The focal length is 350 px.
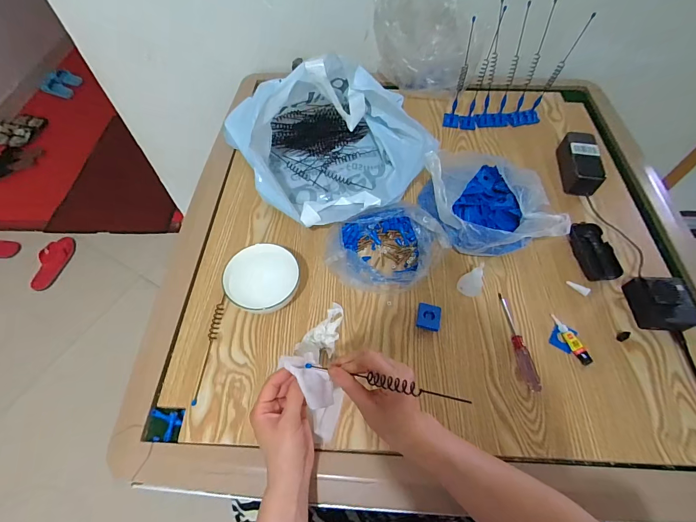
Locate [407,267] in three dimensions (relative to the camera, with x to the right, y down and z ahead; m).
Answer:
(0.101, 0.011, 0.594)

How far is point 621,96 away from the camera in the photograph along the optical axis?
1212mm

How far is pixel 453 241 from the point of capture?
584 mm

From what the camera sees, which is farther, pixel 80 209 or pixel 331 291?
pixel 80 209

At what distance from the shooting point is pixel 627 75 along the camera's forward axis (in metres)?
1.165

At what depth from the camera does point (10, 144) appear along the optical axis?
198.2 cm

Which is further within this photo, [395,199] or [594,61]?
[594,61]

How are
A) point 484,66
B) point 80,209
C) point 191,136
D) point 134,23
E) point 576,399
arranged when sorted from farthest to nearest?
1. point 80,209
2. point 191,136
3. point 134,23
4. point 484,66
5. point 576,399

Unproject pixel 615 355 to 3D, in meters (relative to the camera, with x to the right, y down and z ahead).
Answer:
(0.404, 0.143, 0.523)

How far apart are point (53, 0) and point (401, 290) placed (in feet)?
3.692

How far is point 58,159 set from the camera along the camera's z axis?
2.099m

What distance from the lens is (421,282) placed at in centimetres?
57.6

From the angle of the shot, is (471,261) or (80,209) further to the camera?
(80,209)

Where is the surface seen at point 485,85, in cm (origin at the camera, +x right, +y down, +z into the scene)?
(29.9, -38.1, 75.0)

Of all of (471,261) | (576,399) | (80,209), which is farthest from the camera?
(80,209)

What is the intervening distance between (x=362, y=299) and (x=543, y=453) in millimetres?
320

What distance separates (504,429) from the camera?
46.7 centimetres

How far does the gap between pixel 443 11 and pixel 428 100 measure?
181 mm

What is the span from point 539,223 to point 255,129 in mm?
475

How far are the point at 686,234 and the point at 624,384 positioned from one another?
0.394 m

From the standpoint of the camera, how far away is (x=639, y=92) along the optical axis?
1.128 metres

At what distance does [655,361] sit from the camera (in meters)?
0.515

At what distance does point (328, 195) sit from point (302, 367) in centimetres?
37.7
